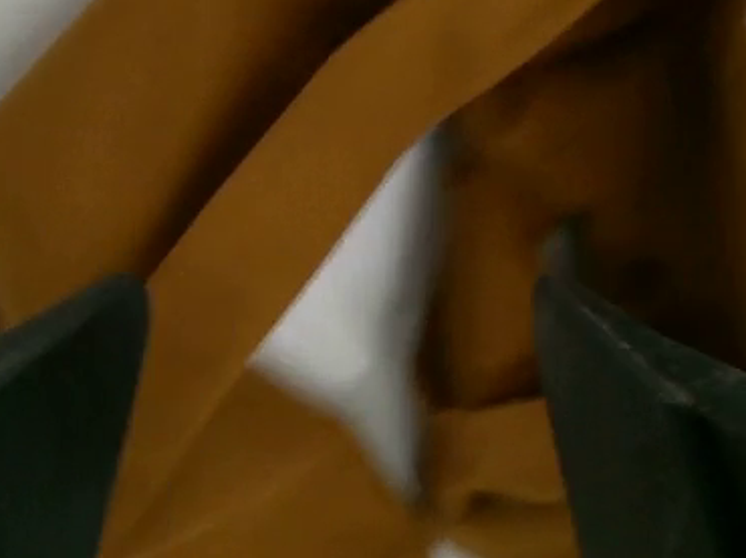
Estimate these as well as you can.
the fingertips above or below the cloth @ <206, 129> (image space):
below
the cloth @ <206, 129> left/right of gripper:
left
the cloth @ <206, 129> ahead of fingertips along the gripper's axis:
10 centimeters
